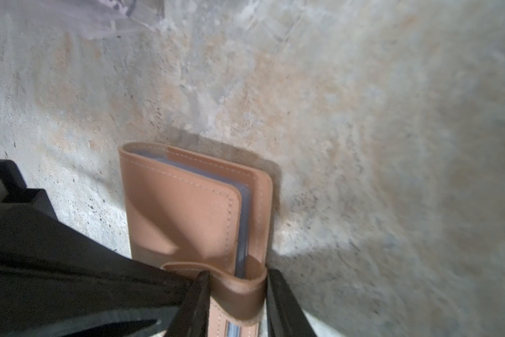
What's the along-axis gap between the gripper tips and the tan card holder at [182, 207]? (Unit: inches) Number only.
1.1

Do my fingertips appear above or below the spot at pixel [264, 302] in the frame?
above

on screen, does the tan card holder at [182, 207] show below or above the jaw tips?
above

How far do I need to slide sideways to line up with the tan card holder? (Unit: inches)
1.1 to the left

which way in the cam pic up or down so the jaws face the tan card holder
up

